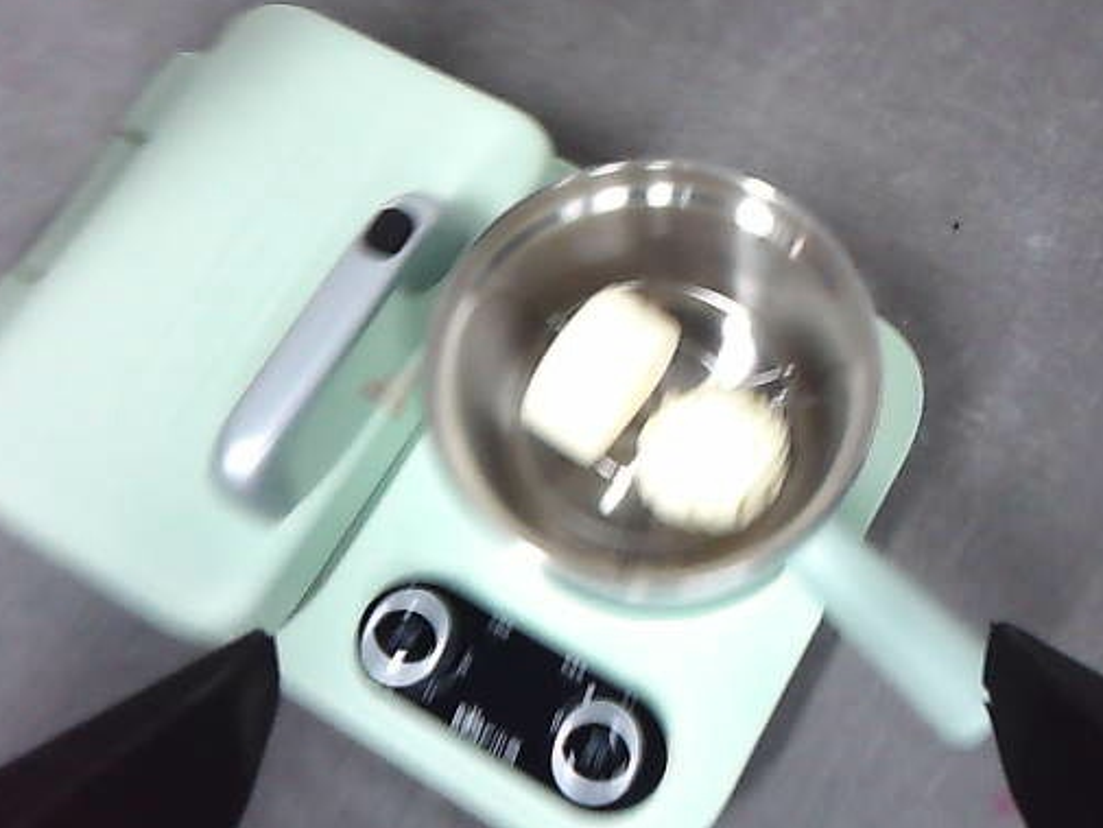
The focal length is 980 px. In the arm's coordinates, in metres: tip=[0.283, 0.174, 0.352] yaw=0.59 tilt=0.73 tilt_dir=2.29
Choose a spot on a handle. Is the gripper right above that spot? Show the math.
Handle: at (907, 634)
Spot straight below the gripper: (705, 746)
Gap right in the image ~ 0.068 m
Gap up in the image ~ 0.033 m
Image right, in the arm's axes = (cos(yaw), sin(yaw)) = (cos(0.59), sin(0.59)) = (0.831, 0.556)
Image up, in the arm's axes = (-sin(yaw), cos(yaw)) = (-0.556, 0.831)
Move = gap right * image right + gap up * image up = 0.068 * (0.831, 0.556) + 0.033 * (-0.556, 0.831) = (0.038, 0.065) m
Target = tip + move = (0.283, 0.174) + (0.038, 0.065) = (0.321, 0.239) m
Length of the move = sqrt(0.038**2 + 0.065**2) = 0.075 m
Lined up (within 0.02 m)? 0.075 >= 0.02, so no
